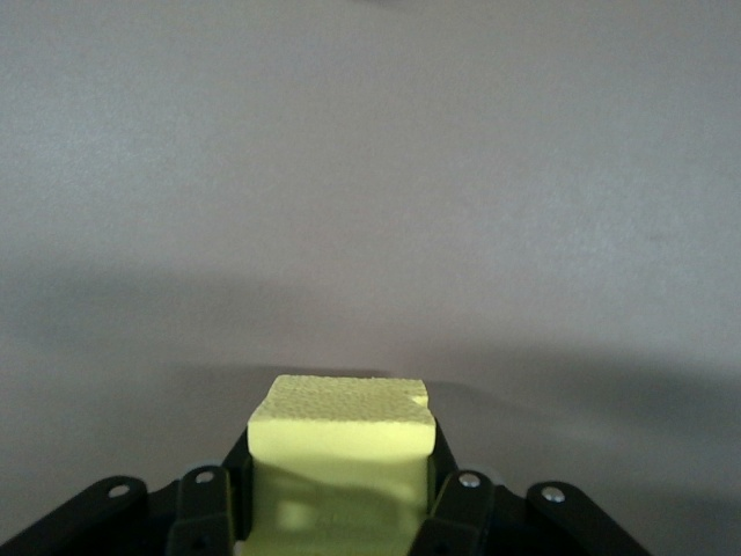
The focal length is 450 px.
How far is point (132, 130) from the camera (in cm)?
20.4
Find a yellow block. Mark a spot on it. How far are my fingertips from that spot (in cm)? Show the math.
Where the fingertips would meet: at (345, 452), depth ≈ 16.4 cm
Yellow block: at (340, 446), depth ≈ 12.8 cm
Ahead = object depth - fingertip depth = 12.8 - 16.4 = -3.6 cm
Right of the fingertips ≈ 0.1 cm
Down from the fingertips ≈ -1.6 cm
Distance = sqrt(ahead^2 + right^2 + down^2) = sqrt((-3.6)^2 + 0.1^2 + (-1.6)^2) = 3.9 cm
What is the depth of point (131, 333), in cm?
20.9
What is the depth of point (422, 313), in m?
0.209
